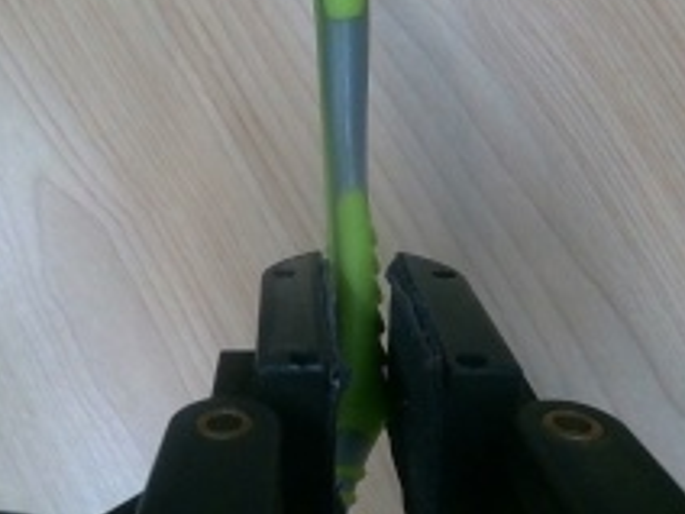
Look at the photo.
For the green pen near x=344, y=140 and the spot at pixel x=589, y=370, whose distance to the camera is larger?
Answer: the spot at pixel x=589, y=370
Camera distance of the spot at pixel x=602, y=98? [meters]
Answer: about 0.211 m
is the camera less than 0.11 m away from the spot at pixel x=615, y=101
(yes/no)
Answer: no
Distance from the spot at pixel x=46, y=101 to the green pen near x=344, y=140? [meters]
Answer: about 0.136 m
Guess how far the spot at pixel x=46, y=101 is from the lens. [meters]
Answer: about 0.198 m
